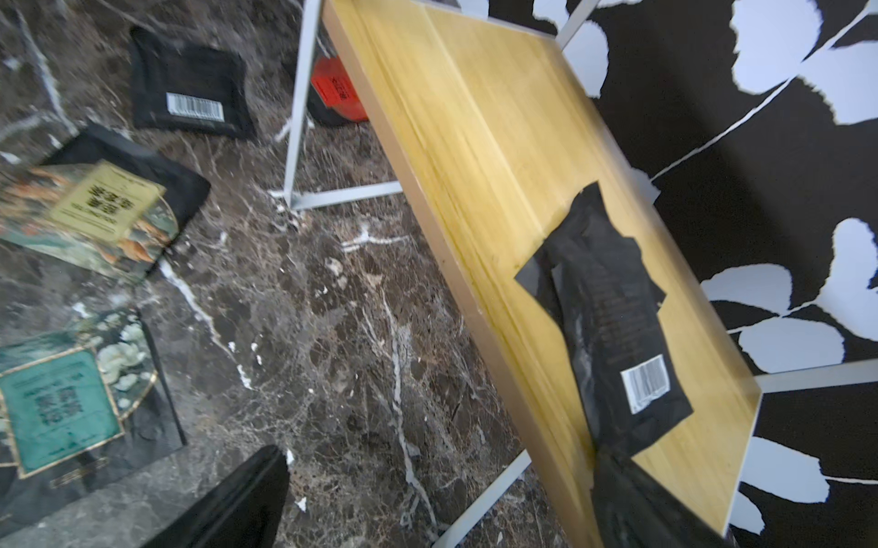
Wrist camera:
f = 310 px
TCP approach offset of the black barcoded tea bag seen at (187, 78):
235 millimeters
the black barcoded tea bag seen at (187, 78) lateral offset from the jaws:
Left by 209 millimeters
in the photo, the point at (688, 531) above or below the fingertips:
Below
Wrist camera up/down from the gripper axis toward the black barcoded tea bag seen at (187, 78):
Up
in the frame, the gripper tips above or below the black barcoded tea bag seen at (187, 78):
Below
